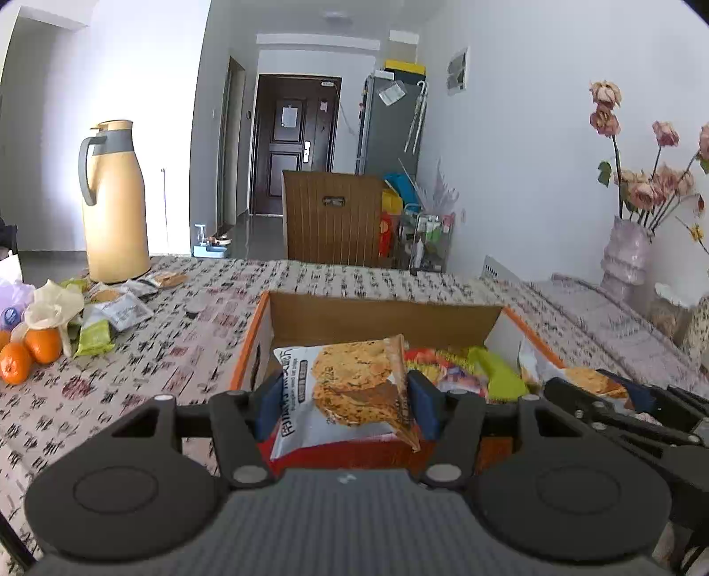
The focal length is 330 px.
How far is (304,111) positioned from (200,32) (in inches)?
94.24

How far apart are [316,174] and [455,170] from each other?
1.28 meters

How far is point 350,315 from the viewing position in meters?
0.42

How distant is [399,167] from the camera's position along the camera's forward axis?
2900 mm

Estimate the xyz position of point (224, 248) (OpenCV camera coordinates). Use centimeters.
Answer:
(-107.2, -41.2, 270.2)

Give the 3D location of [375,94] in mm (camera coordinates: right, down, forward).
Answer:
(242, -1834, 2600)

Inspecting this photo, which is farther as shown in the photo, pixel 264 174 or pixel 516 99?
pixel 264 174

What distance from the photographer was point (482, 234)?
5.467ft

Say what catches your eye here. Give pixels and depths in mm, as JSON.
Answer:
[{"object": "open cardboard box", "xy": [381, 319], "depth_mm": 421}, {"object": "yellow thermos jug", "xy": [115, 204], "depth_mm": 472}, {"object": "white cracker packet", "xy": [350, 390], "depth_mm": 133}]

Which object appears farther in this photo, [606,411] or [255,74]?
[255,74]

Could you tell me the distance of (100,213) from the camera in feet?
1.50

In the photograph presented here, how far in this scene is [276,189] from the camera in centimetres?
448.9

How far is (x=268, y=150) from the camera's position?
4283 mm

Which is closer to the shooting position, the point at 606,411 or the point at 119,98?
the point at 606,411

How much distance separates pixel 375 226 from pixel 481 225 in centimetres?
75.7

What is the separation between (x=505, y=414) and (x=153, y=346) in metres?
0.41

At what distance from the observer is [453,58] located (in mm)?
1892

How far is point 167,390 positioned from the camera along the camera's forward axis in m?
0.30
